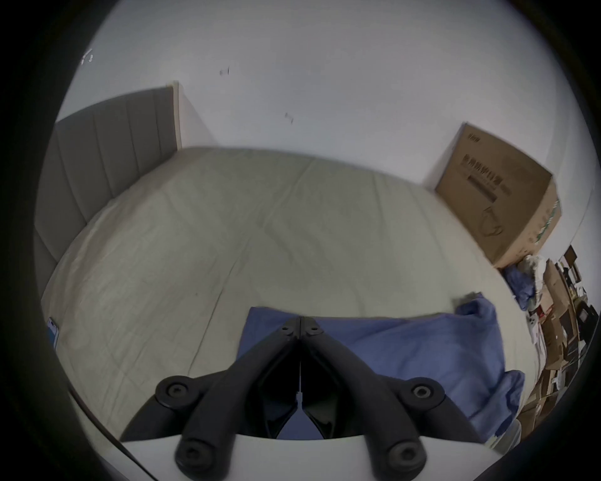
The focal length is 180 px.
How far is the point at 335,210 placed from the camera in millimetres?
457

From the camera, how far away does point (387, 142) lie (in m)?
0.73

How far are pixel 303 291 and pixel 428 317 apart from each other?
0.25 m

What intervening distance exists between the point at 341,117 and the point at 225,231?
0.72 metres

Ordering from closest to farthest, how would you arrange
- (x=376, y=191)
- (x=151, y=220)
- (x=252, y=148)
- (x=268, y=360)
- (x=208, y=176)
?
1. (x=268, y=360)
2. (x=151, y=220)
3. (x=208, y=176)
4. (x=376, y=191)
5. (x=252, y=148)

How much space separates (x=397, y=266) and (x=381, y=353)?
19.5 centimetres

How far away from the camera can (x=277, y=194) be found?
18.44 inches

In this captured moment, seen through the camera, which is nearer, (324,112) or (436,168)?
(324,112)

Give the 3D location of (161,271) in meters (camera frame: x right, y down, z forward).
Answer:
(-0.248, 0.053, 0.250)

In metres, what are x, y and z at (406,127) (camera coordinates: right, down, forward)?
(0.518, -0.560, 0.658)

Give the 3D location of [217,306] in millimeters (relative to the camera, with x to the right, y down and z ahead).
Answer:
(-124, 96, 234)

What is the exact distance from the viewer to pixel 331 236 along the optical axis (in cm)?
38.2

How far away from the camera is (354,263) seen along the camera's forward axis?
0.34 m

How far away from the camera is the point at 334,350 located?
0.07 m

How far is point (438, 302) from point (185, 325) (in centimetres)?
46.7

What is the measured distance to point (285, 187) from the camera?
504mm

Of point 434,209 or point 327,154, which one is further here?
point 327,154

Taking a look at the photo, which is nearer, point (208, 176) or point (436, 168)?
point (208, 176)

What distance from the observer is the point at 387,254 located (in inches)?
14.54

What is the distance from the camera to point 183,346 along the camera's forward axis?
0.18 meters

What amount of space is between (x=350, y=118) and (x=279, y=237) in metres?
0.69

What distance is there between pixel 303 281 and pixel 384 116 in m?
0.84

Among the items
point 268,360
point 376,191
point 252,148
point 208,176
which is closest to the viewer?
point 268,360
